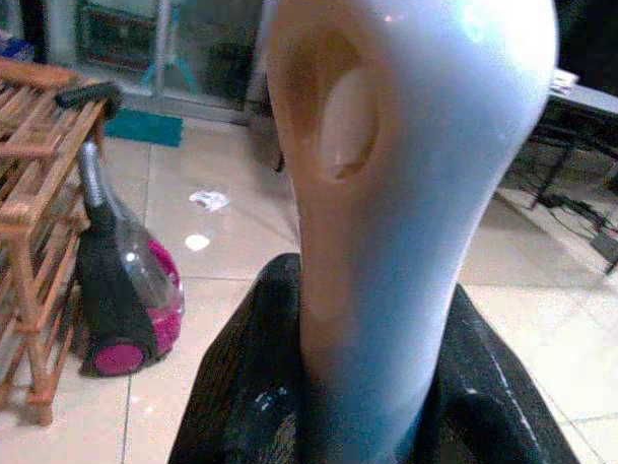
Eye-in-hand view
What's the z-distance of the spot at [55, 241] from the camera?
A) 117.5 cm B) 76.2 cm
B

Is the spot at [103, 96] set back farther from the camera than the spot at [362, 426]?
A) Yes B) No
A

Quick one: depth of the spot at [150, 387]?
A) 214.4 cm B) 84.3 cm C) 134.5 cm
B

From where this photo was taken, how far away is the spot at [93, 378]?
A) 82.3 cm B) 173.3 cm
A

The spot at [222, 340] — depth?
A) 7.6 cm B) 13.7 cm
A

